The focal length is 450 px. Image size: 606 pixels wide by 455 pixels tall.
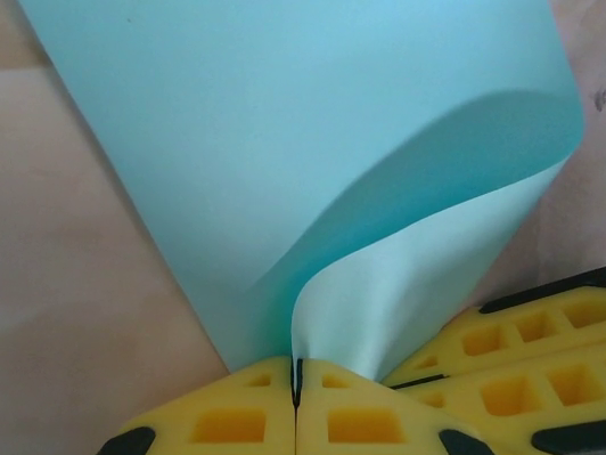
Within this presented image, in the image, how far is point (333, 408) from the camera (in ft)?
0.233

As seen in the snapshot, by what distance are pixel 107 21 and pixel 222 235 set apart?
38mm

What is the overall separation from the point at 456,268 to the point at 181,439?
0.229 ft

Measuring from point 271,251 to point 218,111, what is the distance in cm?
2.7

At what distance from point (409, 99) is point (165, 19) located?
0.163ft

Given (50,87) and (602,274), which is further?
(602,274)

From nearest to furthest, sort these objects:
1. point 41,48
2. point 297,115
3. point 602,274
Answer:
point 41,48 < point 297,115 < point 602,274

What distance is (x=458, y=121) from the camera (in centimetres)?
9.9

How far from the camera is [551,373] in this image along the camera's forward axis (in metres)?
0.090

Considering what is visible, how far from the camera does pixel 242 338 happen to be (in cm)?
8.7

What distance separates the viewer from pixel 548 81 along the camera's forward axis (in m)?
0.112

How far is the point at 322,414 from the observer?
0.226ft

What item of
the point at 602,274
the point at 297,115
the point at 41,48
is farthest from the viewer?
the point at 602,274

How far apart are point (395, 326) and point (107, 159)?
6.8 centimetres

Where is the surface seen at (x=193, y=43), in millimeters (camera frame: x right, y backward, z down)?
(-17, -69, -29)

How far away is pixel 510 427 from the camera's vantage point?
8.2 cm

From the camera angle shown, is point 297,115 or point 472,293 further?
point 472,293

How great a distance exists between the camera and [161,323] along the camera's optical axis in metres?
0.078

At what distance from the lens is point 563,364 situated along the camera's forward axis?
3.55 inches

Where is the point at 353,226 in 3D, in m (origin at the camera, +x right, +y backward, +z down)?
(0.010, -0.092, 0.000)

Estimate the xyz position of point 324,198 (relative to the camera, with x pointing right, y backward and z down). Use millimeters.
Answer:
(4, -87, -6)

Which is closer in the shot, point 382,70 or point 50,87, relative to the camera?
point 50,87
